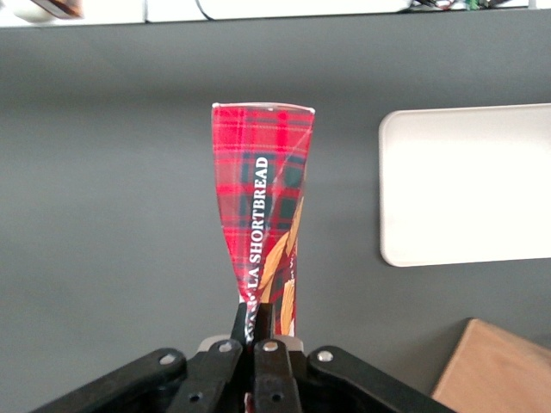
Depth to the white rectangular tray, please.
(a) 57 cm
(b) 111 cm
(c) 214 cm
a
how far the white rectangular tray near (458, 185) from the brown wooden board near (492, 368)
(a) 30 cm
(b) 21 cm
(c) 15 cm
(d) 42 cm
a
